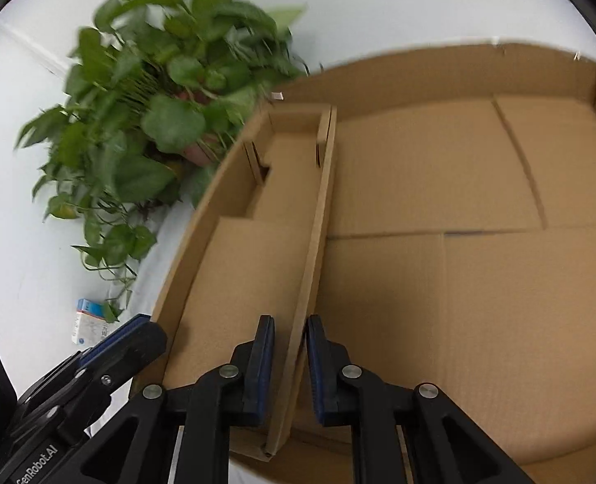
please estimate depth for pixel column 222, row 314 The depth is 14.6 centimetres.
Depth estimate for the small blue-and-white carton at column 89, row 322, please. 44.4 centimetres from the camera.
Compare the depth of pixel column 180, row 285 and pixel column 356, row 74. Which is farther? Pixel column 356, row 74 is further away.
